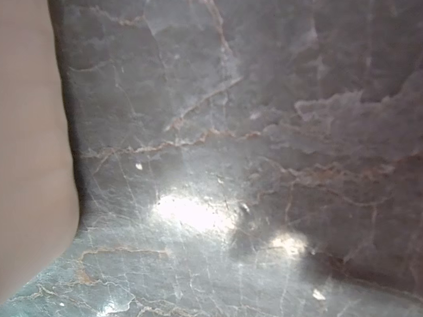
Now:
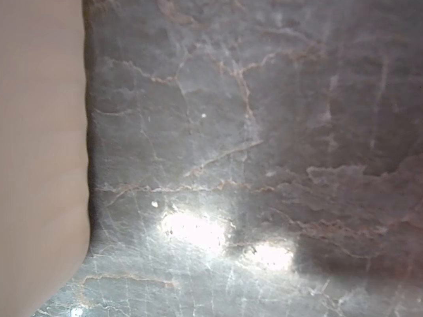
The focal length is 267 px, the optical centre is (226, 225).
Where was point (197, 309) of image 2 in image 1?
[194, 279]
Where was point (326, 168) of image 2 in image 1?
[317, 100]
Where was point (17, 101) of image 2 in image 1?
out of view
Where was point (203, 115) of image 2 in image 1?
[177, 56]
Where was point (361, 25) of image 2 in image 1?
out of view
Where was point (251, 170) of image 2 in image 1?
[234, 114]
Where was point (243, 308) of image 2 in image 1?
[240, 275]
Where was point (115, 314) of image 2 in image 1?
[115, 290]
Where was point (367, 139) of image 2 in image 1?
[362, 57]
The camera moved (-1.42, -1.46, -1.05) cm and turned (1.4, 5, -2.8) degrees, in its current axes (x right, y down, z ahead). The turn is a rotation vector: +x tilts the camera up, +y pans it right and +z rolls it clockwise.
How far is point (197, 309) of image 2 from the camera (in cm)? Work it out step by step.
Match in image 1: (194, 279)
Lens distortion: small, but non-square pixels can throw off triangulation
Depth ≈ 14.4 cm
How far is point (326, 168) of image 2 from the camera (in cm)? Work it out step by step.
Match in image 1: (317, 100)
Lens distortion: small, but non-square pixels can throw off triangulation
Depth ≈ 10.1 cm
